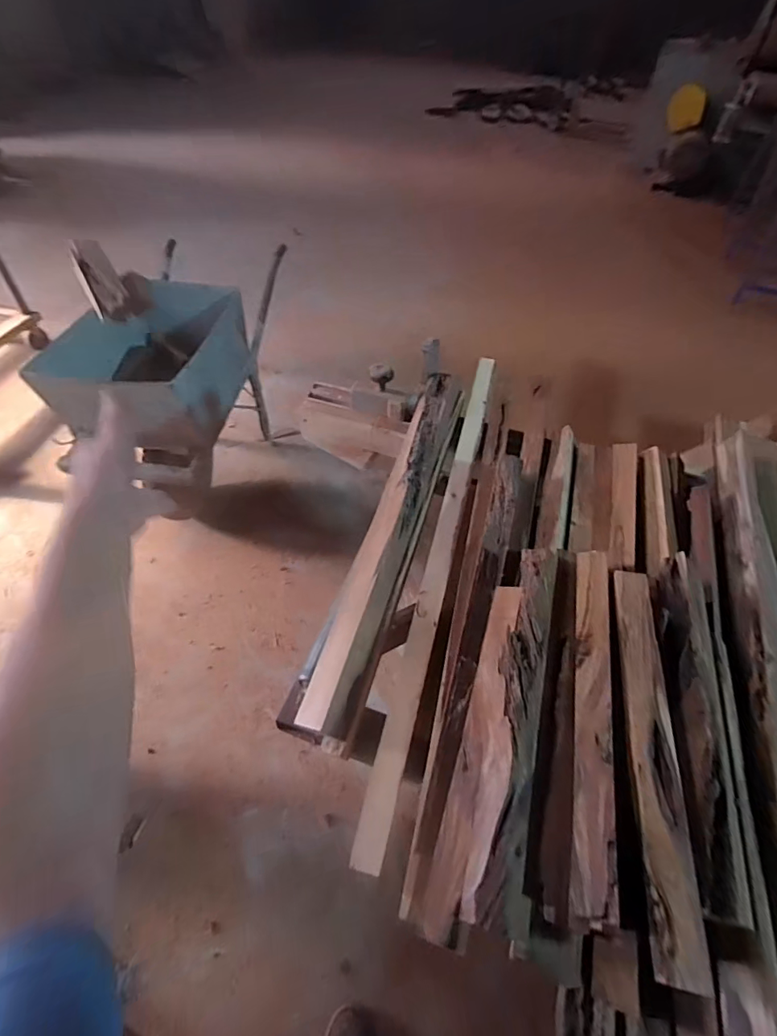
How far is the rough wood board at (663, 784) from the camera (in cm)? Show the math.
Endpoints: (626, 573), (685, 993)
Actual size ≈ 41.1 cm
Size in the image = √((685 − 626)² + (993 − 573)²) = 424 px
Focal length ≈ 480 px
Distance from the camera = focal length × actual size ÷ size in the image = 480 × 41.1 ÷ 424 = 46.5 cm
